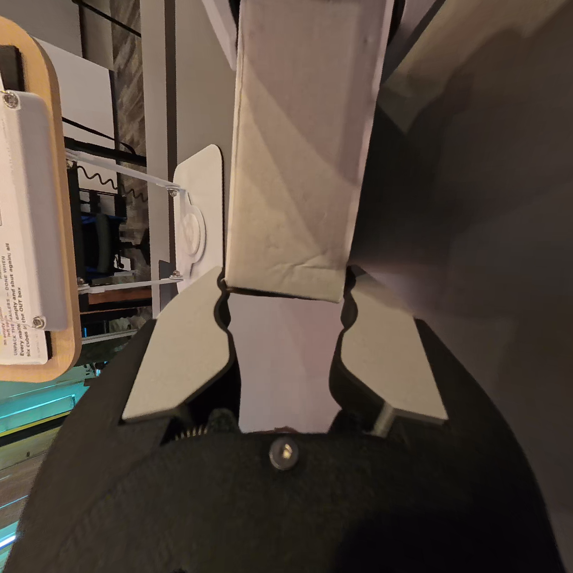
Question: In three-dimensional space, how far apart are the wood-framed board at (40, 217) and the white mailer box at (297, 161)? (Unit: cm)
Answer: 26.2 cm.

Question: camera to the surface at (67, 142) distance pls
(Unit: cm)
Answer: 125.3 cm.

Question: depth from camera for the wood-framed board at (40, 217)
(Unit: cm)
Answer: 21.9 cm.

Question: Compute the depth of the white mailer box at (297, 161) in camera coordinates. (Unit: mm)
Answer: 91 mm.

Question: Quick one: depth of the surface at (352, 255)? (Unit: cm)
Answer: 18.0 cm.

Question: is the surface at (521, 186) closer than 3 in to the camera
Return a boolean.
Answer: False

